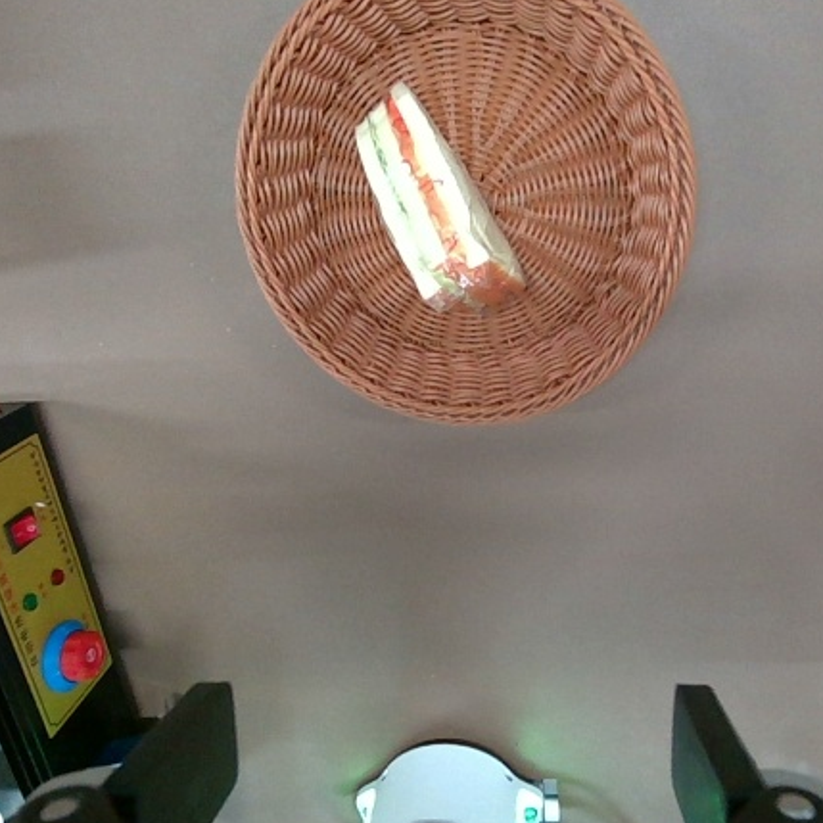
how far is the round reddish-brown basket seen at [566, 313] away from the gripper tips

0.409 m.

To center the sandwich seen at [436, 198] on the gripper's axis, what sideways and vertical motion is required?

0.032 m left, 0.155 m up.

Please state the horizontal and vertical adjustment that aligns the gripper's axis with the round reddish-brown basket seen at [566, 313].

0.051 m right, 0.092 m up.

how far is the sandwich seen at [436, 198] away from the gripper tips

0.335 m.

